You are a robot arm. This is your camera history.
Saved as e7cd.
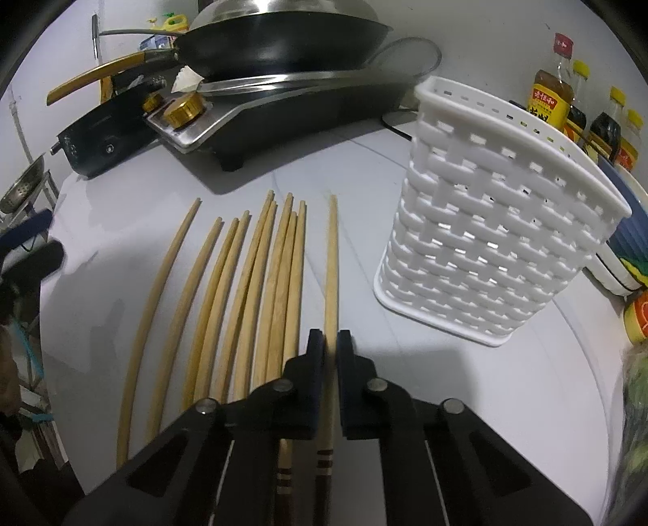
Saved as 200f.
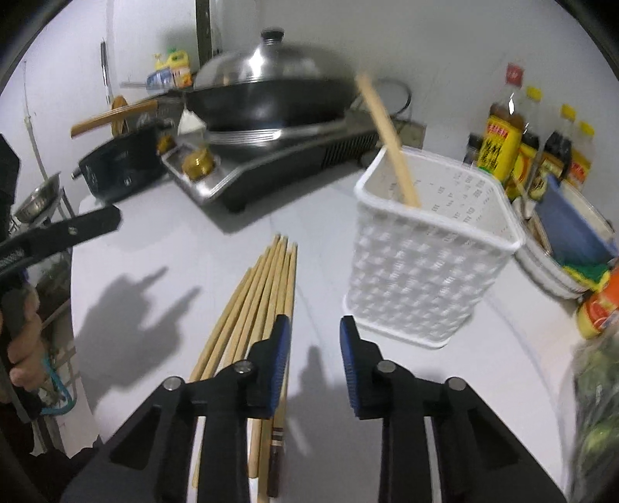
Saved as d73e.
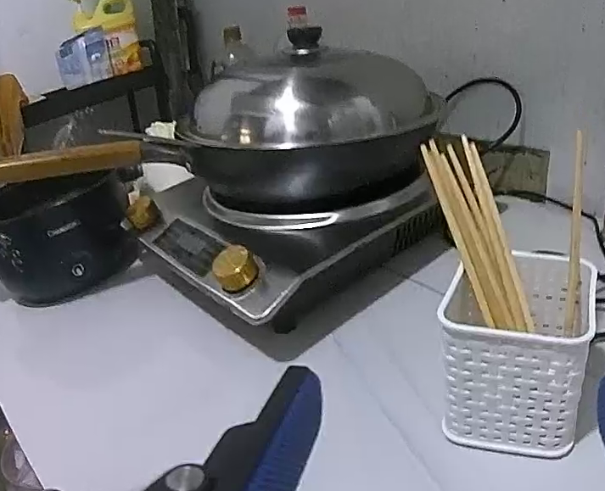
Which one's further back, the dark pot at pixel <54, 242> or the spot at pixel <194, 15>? spot at pixel <194, 15>
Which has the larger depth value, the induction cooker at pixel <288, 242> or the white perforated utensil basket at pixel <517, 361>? induction cooker
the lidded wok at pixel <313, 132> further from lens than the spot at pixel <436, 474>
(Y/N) Y
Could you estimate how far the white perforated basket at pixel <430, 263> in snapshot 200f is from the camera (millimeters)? 120
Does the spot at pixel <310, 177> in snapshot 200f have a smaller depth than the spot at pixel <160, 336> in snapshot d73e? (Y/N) Y
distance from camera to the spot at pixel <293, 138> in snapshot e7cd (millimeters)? 276
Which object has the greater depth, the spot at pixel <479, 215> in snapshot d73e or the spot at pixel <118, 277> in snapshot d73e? spot at pixel <118, 277> in snapshot d73e
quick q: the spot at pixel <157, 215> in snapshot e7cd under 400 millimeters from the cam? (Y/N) Y
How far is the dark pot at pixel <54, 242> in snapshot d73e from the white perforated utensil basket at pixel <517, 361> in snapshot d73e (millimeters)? 547
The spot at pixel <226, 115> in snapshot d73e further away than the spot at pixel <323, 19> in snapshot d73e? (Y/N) N
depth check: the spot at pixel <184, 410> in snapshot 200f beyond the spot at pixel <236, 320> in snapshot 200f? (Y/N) N
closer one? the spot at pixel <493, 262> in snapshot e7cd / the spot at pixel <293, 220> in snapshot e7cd spot at pixel <493, 262> in snapshot e7cd
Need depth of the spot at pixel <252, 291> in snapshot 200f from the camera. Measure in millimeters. 214
